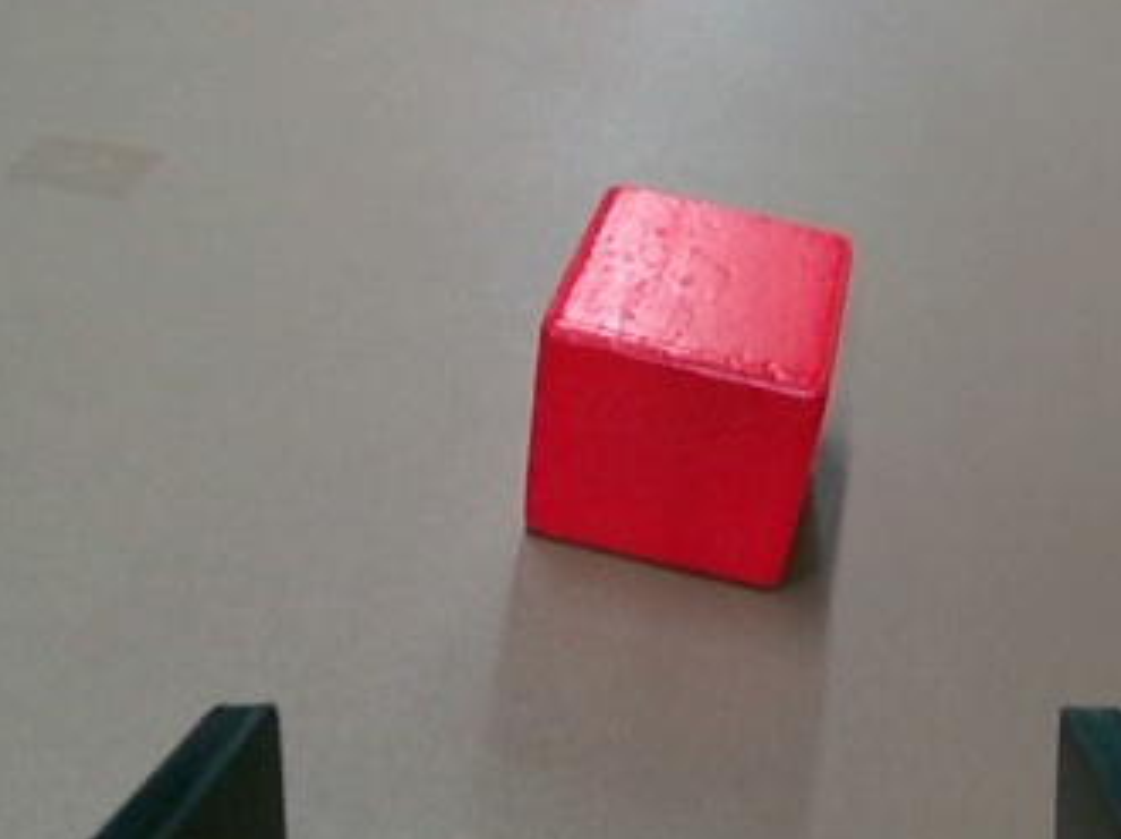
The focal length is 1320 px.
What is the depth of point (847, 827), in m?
0.206
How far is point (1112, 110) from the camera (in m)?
0.444
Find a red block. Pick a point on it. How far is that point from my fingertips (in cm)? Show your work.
Where the fingertips would meet: at (672, 739), depth ≈ 16.4 cm
Red block: at (684, 385), depth ≈ 22.2 cm
Ahead = object depth - fingertip depth = 22.2 - 16.4 = 5.8 cm
Right of the fingertips ≈ -0.2 cm
Down from the fingertips ≈ -3.8 cm
Total distance = √(ahead² + right² + down²) = √(5.8² + (-0.2)² + (-3.8)²) = 6.9 cm
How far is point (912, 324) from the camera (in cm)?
32.2
